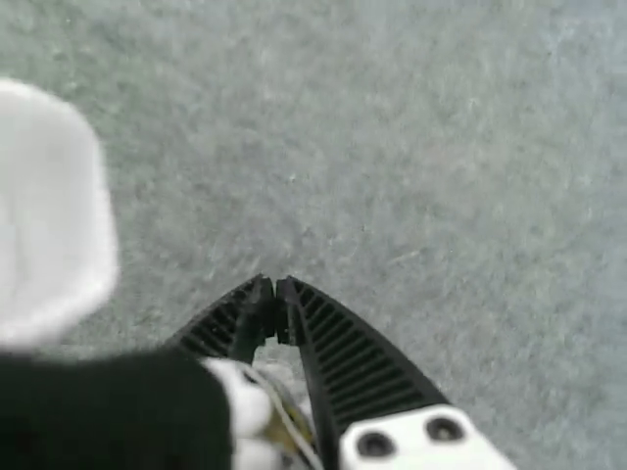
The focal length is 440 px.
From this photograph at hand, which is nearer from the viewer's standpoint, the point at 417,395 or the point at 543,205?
the point at 417,395

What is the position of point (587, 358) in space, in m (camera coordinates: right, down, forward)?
(0.162, 0.075, 0.259)

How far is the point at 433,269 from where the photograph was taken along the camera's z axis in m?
0.237

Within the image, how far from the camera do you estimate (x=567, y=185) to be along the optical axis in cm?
26.8

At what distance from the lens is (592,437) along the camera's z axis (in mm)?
255

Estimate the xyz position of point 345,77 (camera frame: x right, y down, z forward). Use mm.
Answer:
(19, -80, 234)

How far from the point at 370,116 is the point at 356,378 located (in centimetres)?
17.1

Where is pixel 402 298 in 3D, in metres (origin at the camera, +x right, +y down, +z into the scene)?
(0.049, 0.035, 0.231)

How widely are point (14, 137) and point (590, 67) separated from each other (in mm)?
322

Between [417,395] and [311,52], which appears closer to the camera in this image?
[417,395]

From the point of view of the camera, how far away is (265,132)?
8.63 inches

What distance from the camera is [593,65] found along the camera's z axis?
0.283 meters

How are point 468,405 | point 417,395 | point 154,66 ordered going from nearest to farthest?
point 417,395, point 154,66, point 468,405

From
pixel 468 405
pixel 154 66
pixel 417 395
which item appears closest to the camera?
pixel 417 395

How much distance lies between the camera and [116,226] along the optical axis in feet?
0.645

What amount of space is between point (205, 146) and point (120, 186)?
0.042 metres

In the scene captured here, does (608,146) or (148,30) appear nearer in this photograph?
(148,30)

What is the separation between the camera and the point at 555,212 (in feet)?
0.863

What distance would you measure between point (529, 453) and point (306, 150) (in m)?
0.204

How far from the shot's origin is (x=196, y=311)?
203 millimetres

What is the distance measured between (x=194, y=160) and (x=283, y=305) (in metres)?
0.109

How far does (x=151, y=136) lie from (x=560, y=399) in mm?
260

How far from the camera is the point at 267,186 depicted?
217 mm
